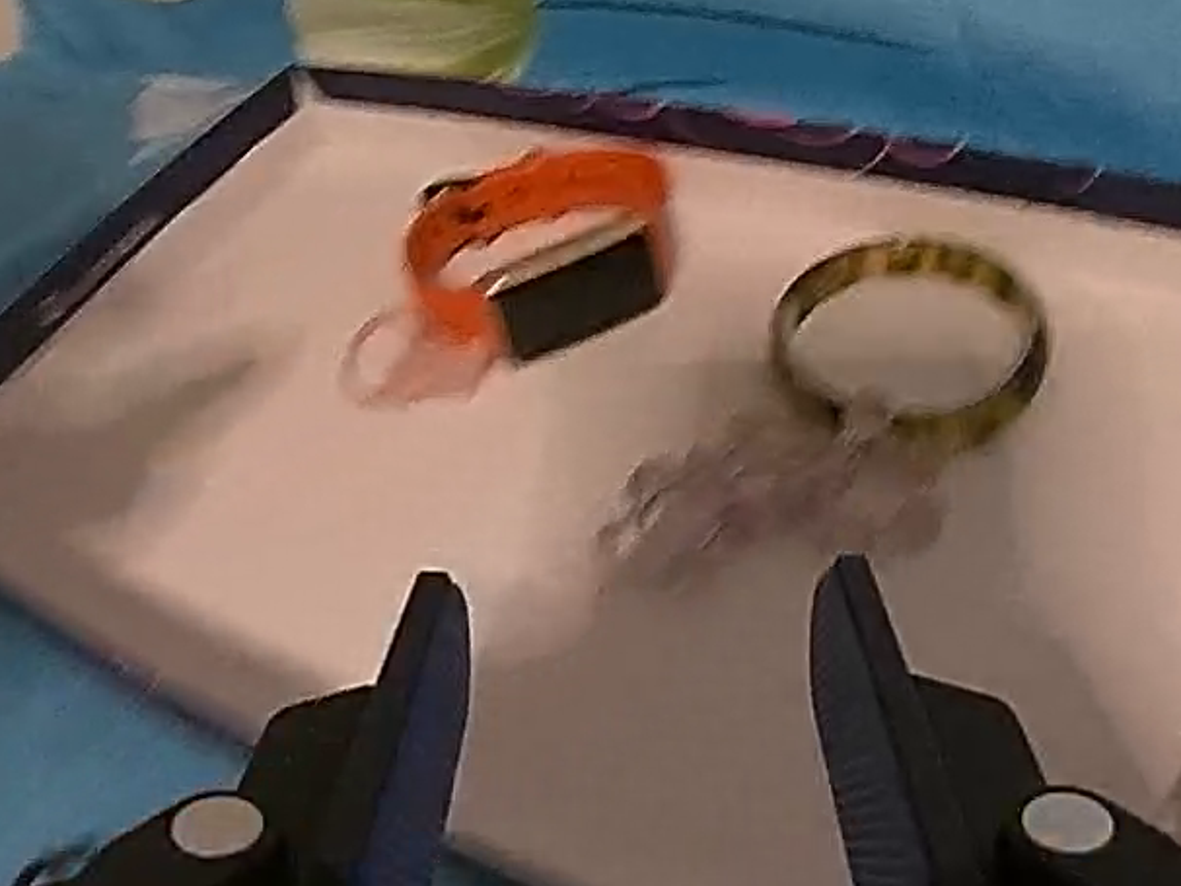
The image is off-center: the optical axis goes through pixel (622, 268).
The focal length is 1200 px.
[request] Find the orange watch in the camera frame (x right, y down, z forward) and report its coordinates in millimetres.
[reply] (-8, -8, 271)
